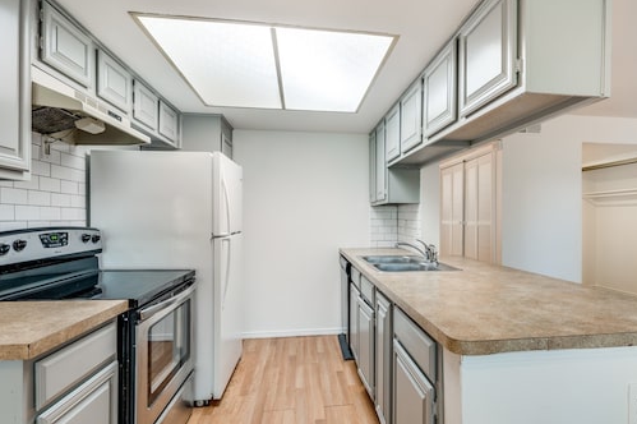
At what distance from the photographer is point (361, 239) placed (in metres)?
3.91

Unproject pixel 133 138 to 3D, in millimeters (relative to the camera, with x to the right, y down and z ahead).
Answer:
(-1025, -406, 2071)

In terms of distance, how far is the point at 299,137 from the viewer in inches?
154

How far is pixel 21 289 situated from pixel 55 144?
91 centimetres

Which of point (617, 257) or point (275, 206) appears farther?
point (617, 257)

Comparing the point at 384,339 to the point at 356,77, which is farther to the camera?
the point at 356,77

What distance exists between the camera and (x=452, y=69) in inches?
70.0

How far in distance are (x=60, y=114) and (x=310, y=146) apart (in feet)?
8.04

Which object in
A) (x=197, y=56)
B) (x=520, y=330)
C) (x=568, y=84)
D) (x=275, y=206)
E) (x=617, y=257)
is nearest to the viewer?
(x=520, y=330)

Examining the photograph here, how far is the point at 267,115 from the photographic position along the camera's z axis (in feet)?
11.0

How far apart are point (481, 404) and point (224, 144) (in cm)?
311

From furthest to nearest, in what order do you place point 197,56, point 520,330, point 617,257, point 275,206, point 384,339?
point 617,257, point 275,206, point 197,56, point 384,339, point 520,330

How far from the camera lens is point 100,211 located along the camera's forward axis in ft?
7.83

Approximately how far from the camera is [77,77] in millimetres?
1900

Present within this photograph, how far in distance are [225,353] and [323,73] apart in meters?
2.07

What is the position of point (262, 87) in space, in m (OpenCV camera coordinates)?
(-0.40, -0.92, 2.67)

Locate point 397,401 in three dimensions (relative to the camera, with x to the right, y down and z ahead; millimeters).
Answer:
(375, 888, 1570)

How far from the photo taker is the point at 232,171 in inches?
109

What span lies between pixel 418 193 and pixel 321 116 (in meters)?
1.16

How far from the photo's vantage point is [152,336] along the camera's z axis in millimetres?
1734

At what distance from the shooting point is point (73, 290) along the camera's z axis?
171 centimetres

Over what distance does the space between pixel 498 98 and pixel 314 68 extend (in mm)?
1280

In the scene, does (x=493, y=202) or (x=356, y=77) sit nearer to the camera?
(x=356, y=77)
